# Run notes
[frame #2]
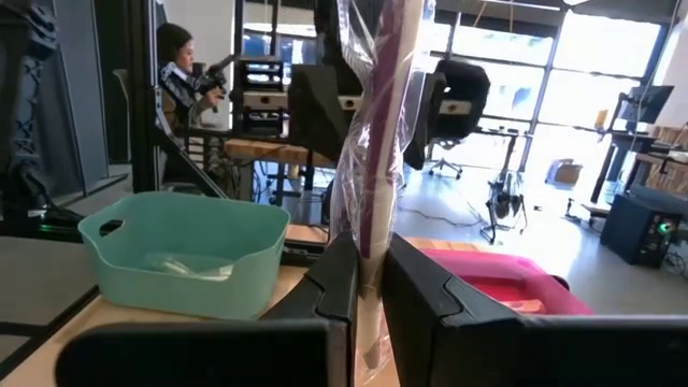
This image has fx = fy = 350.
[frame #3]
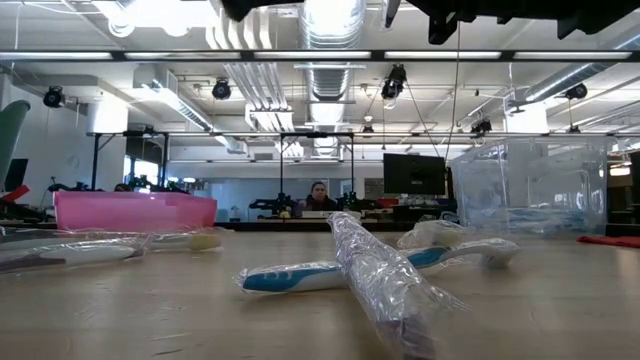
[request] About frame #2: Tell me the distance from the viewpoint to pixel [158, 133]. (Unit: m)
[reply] 0.582
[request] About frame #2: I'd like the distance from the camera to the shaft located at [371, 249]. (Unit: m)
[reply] 0.093
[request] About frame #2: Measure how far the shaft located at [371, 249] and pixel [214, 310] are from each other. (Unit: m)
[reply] 0.457
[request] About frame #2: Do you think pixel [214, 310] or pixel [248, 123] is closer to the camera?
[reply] pixel [248, 123]
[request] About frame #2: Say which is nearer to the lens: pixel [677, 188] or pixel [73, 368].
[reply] pixel [73, 368]
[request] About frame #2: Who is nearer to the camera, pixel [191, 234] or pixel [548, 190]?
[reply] pixel [191, 234]
